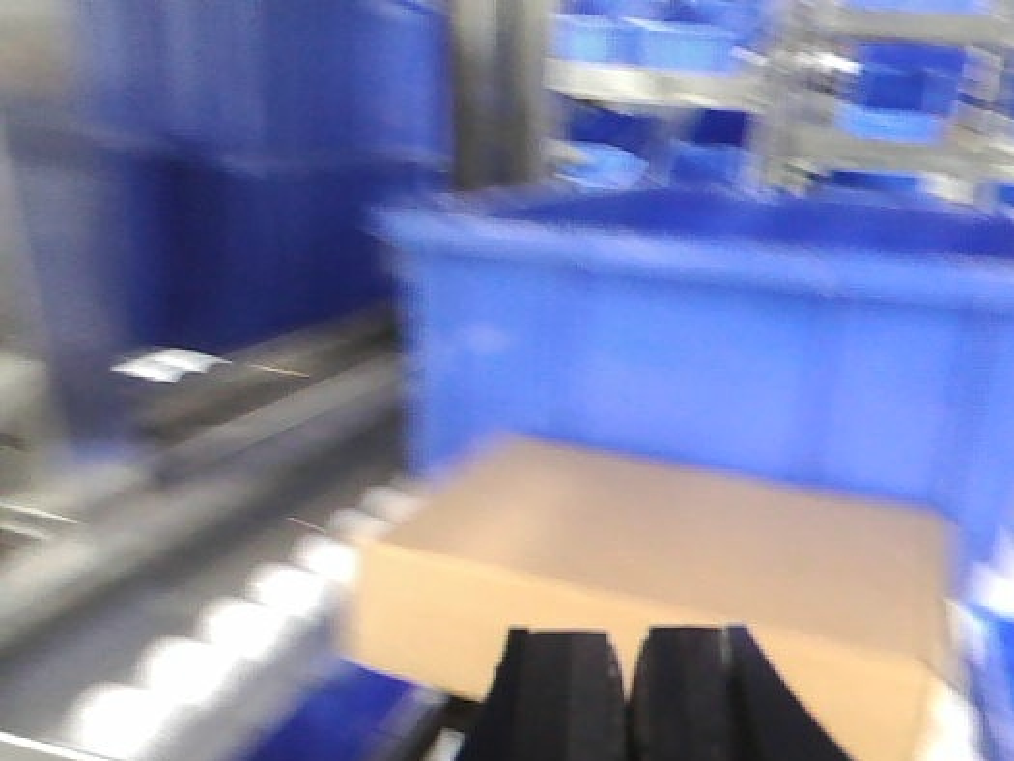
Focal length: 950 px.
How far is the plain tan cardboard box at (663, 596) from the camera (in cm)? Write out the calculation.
Actual size ≈ 20.8 cm
Opposite edges: (390, 535), (940, 659)
Size in pixels = √((940 − 390)² + (659 − 535)²) = 564 px
Depth = focal length × actual size / size in pixels = 950 × 20.8 / 564 = 35.0 cm
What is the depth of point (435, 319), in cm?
52.3
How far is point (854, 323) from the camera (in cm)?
44.0
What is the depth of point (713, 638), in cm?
11.1
